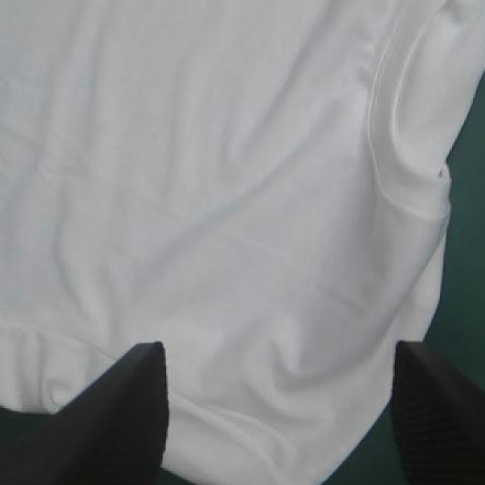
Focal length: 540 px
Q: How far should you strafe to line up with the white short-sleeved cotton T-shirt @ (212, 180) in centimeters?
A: Estimate: 3.6 centimetres to the left.
